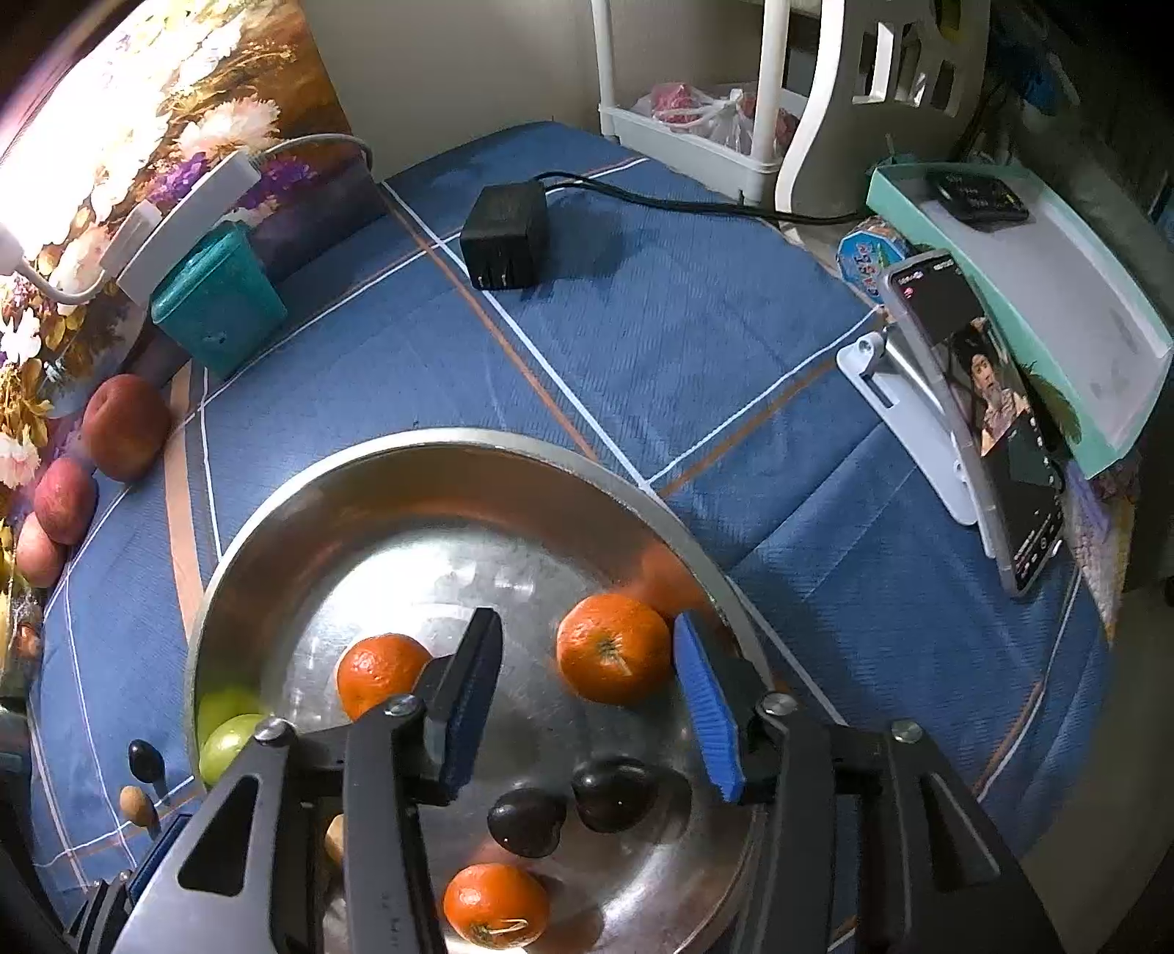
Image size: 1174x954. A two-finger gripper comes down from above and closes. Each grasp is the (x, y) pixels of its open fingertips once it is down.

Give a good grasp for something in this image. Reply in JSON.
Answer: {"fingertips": [[451, 255], [576, 242]]}

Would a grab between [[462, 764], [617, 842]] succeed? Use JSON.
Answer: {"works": false, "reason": "blocked"}

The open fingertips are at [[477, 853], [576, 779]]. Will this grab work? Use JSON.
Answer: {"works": false, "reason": "blocked"}

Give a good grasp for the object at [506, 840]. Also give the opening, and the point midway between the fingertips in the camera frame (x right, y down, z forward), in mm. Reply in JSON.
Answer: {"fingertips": [[531, 751], [533, 876]], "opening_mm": 52, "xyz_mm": [-19, 110, 130]}

